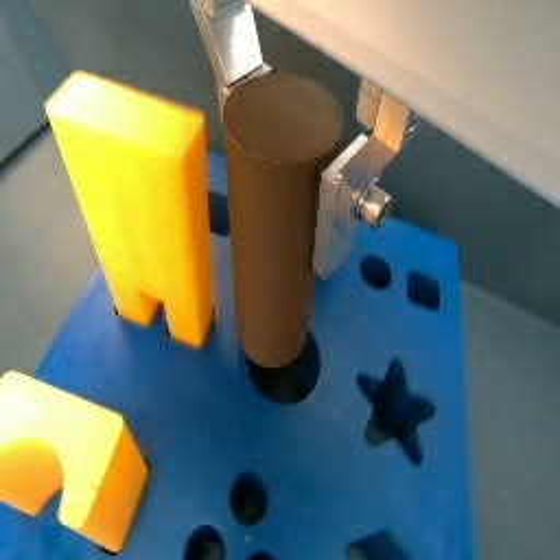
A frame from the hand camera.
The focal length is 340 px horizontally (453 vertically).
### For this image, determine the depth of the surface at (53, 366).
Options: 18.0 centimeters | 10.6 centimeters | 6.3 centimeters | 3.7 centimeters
18.0 centimeters

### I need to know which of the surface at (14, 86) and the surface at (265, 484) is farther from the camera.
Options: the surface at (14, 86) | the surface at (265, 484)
the surface at (14, 86)

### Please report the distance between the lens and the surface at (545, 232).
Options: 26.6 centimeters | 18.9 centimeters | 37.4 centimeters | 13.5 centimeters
26.6 centimeters

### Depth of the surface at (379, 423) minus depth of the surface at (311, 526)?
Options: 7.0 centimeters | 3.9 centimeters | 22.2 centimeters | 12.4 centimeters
7.0 centimeters

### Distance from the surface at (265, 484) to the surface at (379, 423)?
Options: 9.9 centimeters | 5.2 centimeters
9.9 centimeters

